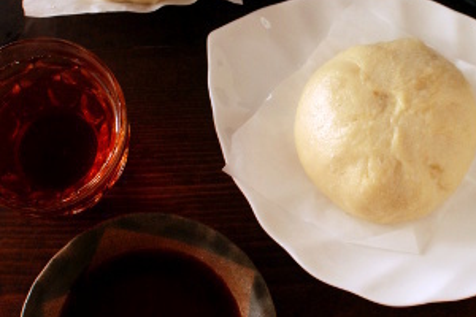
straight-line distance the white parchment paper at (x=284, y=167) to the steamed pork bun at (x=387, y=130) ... 58 mm.
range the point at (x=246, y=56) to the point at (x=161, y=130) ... 58 mm.
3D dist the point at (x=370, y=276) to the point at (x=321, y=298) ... 33 mm.
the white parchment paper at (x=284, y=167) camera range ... 652 mm.
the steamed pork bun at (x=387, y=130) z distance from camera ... 625 mm.
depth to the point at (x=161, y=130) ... 675 mm.
